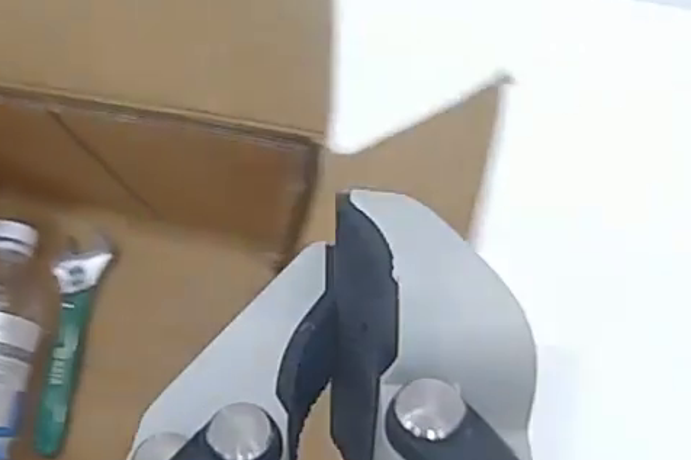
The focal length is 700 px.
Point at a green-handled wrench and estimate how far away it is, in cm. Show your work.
Pixel: (76, 273)
Endpoints: (35, 445), (88, 245)
Apparent span = √((88 − 35)² + (445 − 245)²) = 207 px
Physical span ≈ 13.7 cm
Distance = focal length × physical span / apparent span = 700 × 13.7 / 207 = 46.3 cm
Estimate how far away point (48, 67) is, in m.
0.336
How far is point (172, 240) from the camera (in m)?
0.486
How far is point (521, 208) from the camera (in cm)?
44.6
